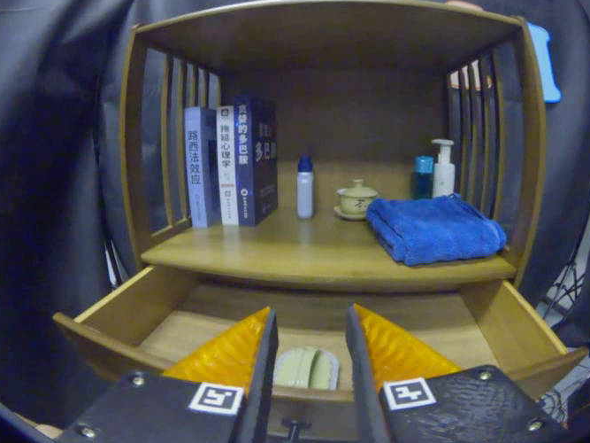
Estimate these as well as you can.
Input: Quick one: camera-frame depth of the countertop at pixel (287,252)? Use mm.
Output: roughly 422 millimetres
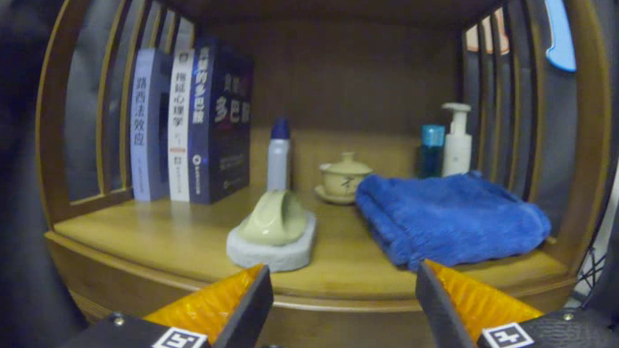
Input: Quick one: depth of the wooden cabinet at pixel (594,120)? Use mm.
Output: roughly 158 millimetres
